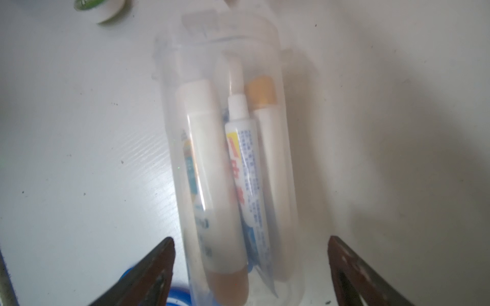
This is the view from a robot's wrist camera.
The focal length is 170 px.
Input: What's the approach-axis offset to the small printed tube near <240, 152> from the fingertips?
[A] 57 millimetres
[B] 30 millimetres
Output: [B]
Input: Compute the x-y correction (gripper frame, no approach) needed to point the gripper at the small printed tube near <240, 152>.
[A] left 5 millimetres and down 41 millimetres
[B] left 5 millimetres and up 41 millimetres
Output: [B]
